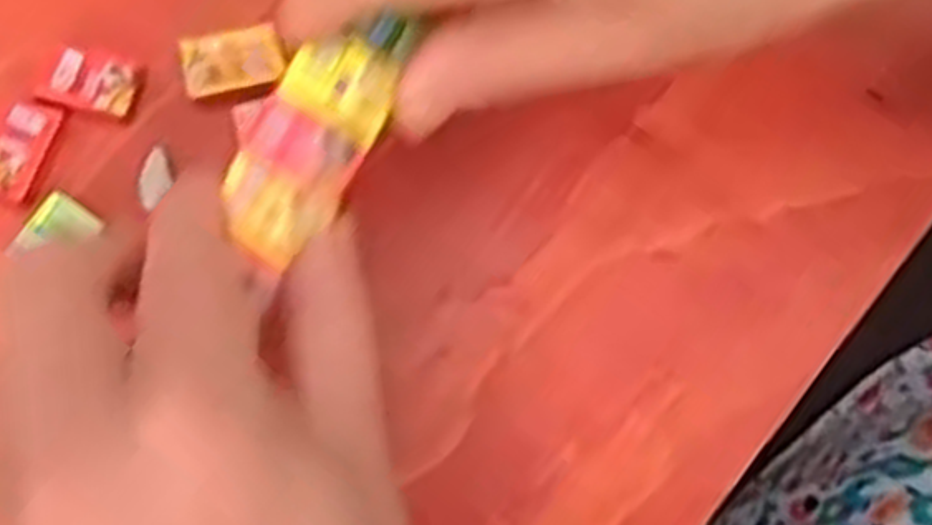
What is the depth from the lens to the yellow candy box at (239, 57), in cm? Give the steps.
Edge pixels: (180, 72), (286, 52)
Actual size across the view ≈ 2.8 cm
Size in the image = √((286 - 180)² + (72 - 52)²) = 108 px
Focal length ≈ 1300 px
Distance = focal length · actual size / size in the image = 1300 · 2.8 / 108 = 33.7 cm
